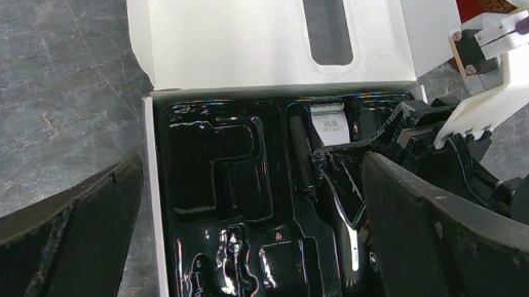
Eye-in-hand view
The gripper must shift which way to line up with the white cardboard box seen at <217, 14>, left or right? left
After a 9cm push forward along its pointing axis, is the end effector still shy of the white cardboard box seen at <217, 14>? yes
